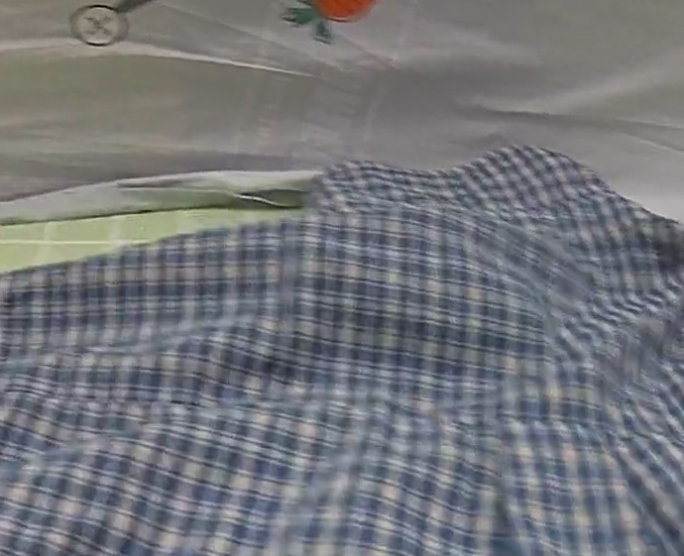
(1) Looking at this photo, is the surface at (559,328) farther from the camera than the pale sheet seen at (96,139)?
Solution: Nope
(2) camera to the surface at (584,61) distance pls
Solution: 446 millimetres
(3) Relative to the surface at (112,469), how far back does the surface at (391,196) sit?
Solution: 158 millimetres
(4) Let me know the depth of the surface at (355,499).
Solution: 223 millimetres
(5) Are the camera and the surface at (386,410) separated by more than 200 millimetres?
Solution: Yep
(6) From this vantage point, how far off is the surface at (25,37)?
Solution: 376 millimetres
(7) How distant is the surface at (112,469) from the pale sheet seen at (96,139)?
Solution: 251 millimetres
